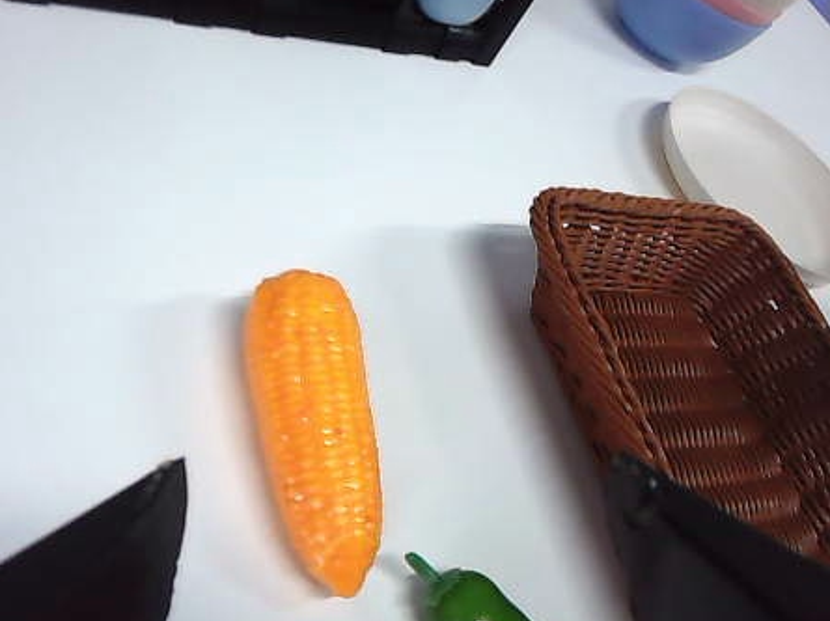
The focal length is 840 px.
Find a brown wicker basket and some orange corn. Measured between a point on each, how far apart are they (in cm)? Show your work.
Brown wicker basket: pixel (696, 355), depth ≈ 49.6 cm
Orange corn: pixel (306, 377), depth ≈ 33.2 cm
Difference in the image plane ≈ 21.0 cm
Depth difference = 49.6 − 33.2 = 16.4 cm
Distance = √(difference in the image plane² + depth difference²) = √(21.0² + 16.4²) = 26.6 cm
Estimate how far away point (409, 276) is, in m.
0.457
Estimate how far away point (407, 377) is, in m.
0.414
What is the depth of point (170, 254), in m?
0.395
